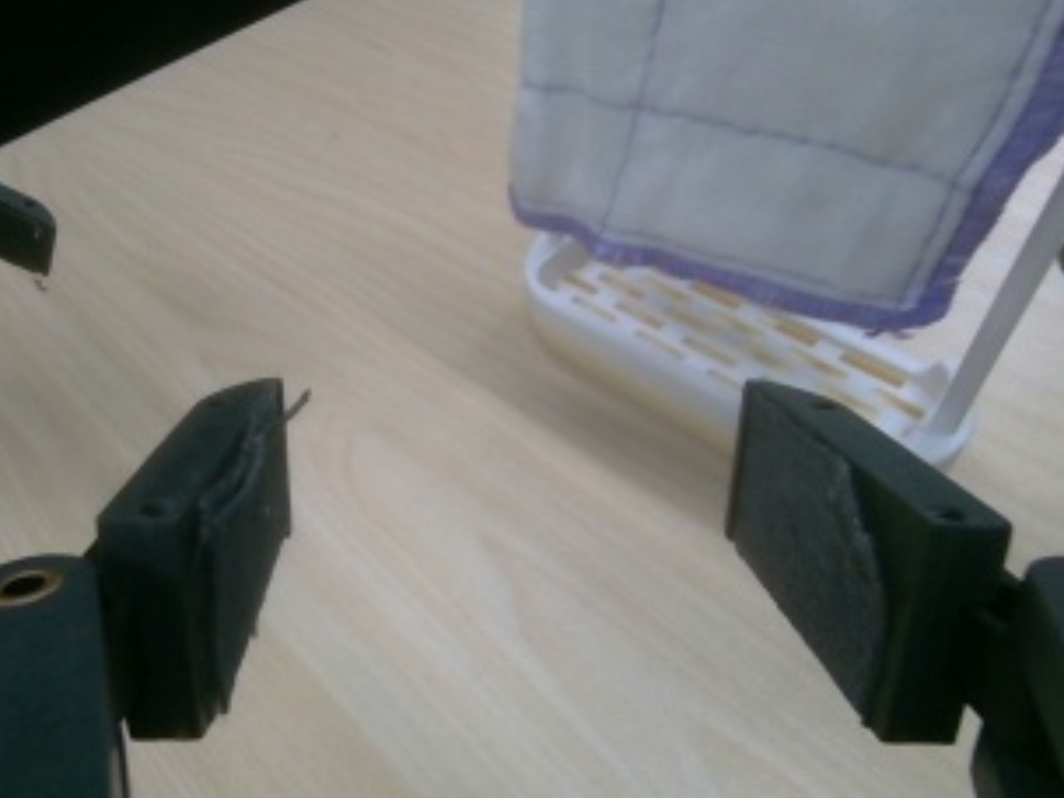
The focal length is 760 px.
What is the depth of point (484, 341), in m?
0.317
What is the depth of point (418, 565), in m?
0.252
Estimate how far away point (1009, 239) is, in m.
0.313
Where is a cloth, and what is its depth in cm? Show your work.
Location: (789, 117)
Edges: (516, 143), (1051, 143)
Span in pixels = 1051 - 516 = 535 px
Actual span ≈ 12.8 cm
Depth = focal length · actual span / span in pixels = 760 · 12.8 / 535 = 18.2 cm
